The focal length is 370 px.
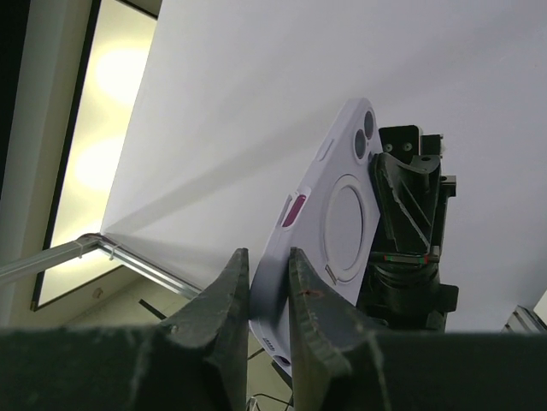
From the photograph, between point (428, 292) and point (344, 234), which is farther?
point (428, 292)

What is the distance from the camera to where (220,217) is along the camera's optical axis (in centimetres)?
84.3

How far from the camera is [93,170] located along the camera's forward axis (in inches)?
97.06

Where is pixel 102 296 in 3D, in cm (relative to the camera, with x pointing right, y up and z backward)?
(-155.9, -82.8, -334.1)

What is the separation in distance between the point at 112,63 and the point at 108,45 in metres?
0.105

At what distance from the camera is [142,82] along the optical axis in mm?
839

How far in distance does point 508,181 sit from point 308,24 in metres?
0.474

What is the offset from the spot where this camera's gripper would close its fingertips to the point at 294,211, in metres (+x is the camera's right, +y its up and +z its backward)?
(0.009, 0.017, -0.003)

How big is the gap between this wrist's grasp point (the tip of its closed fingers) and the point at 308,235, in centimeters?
1.7

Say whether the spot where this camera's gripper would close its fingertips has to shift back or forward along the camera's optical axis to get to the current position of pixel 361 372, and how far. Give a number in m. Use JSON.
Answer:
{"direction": "back", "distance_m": 0.111}

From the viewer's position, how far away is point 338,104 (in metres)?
0.722

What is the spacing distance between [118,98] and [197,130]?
5.997 ft

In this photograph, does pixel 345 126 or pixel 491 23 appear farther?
pixel 491 23

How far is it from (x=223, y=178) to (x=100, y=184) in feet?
6.762

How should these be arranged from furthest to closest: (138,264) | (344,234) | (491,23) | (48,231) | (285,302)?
(48,231) > (138,264) > (491,23) > (344,234) > (285,302)

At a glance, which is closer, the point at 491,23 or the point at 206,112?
the point at 491,23

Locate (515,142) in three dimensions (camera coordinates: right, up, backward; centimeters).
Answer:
(43.1, 11.2, -64.9)

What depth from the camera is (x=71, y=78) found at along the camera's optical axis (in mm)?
1998

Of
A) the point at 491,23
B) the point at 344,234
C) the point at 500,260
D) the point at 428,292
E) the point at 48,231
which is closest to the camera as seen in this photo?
the point at 344,234

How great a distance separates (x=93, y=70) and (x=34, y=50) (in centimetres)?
43.6

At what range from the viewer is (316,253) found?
0.163 meters

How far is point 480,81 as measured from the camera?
64.7 cm

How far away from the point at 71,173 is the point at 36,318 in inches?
45.87

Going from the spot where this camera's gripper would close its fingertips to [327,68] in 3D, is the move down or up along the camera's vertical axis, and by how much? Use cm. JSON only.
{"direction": "up", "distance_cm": 28.5}

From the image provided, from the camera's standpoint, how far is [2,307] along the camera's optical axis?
225.1 centimetres

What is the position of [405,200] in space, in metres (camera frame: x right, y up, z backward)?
(0.098, 0.003, -0.273)

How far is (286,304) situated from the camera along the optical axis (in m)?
0.133
